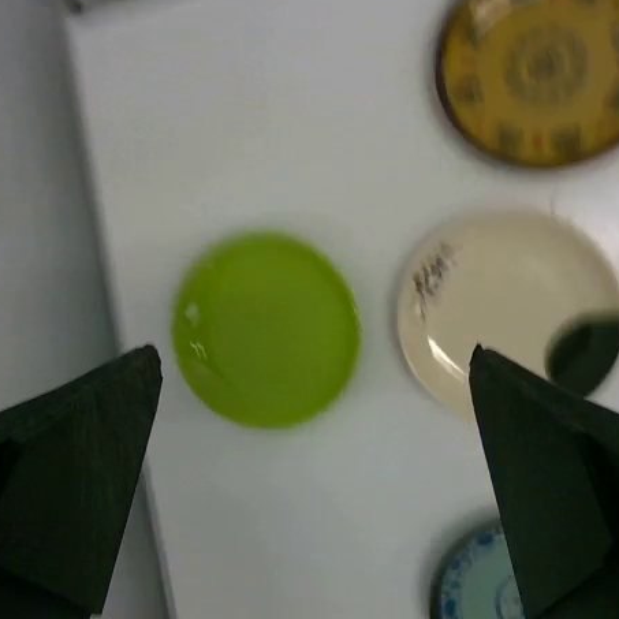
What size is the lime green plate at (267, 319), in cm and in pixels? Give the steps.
Physical size ≈ 14.6 cm
Opposite edges: (197, 263), (334, 400)
Size in the image = √((334 - 197)² + (400 - 263)²) = 194 px
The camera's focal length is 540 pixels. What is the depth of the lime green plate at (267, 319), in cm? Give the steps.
Distance from the camera = focal length · physical size / size in the image = 540 · 14.6 / 194 = 40.6 cm
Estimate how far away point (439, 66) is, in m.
0.360
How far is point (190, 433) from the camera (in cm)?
43.0
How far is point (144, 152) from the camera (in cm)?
41.3
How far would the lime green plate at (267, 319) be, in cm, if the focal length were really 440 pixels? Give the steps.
Distance from the camera = focal length · physical size / size in the image = 440 · 14.6 / 194 = 33.1 cm
